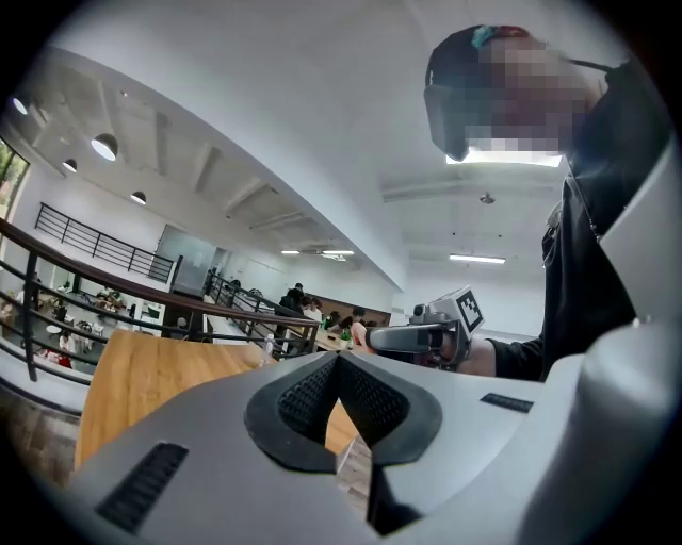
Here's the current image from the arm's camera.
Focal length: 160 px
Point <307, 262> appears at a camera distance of 6.33 m.
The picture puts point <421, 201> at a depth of 2.44 m.
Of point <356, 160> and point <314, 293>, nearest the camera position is point <356, 160>.
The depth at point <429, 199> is 2.34 m.
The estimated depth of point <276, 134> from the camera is 1.04 m.
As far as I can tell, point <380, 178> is 2.30 m from the camera.
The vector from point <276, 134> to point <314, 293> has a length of 5.13 m.
